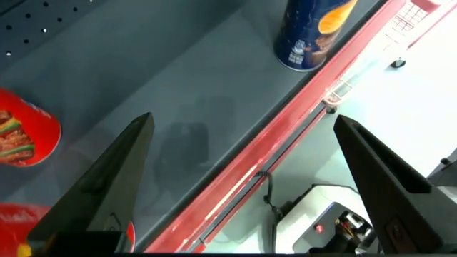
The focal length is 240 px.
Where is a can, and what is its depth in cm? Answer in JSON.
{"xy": [315, 18], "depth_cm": 21.5}
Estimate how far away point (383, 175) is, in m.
0.089
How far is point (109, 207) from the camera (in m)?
0.077
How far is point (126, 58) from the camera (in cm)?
31.0
